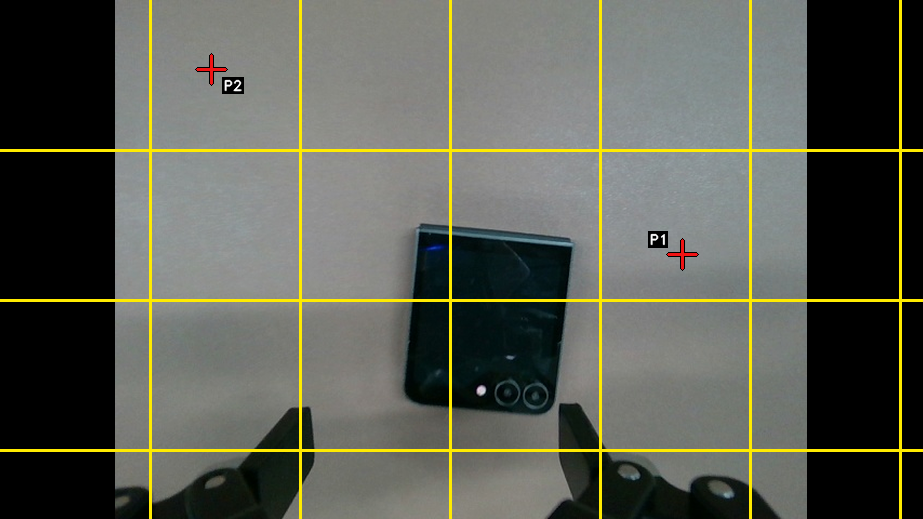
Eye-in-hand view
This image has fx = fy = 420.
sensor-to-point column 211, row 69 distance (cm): 20
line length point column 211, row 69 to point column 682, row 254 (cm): 24
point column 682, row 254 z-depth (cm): 20
